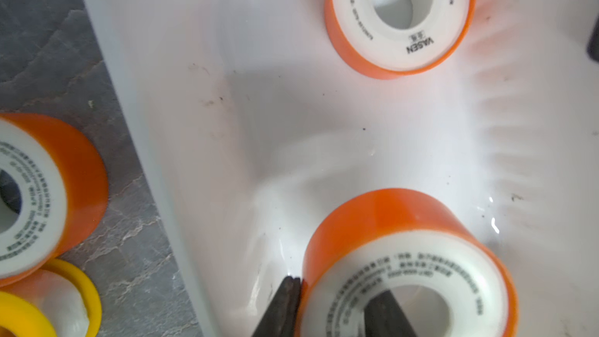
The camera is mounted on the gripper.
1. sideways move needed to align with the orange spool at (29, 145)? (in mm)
It comes to 127 mm left.
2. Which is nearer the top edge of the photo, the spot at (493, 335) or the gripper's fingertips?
The gripper's fingertips are closer to the top edge than the spot at (493, 335).
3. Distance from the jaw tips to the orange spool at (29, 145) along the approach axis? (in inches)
1.3 in ahead.
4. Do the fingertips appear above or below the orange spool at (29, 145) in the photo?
The fingertips appear below the orange spool at (29, 145) in the photo.
